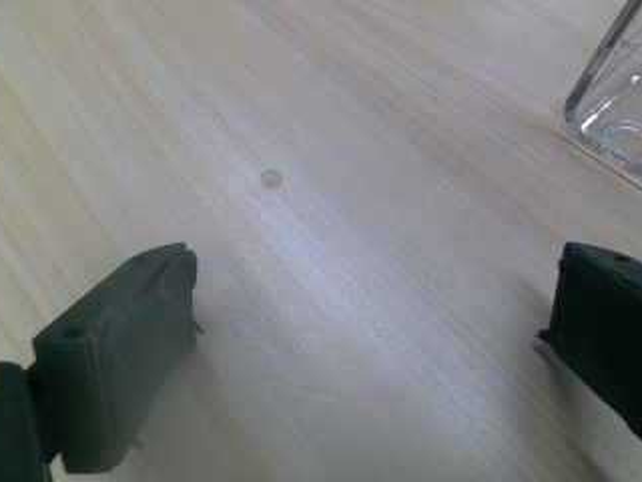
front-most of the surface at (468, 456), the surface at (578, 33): the surface at (468, 456)
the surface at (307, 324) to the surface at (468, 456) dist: 0.043 metres
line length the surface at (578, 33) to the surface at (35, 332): 0.187 metres
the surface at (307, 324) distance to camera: 0.101 metres
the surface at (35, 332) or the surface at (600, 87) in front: the surface at (35, 332)
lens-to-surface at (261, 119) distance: 0.133 metres
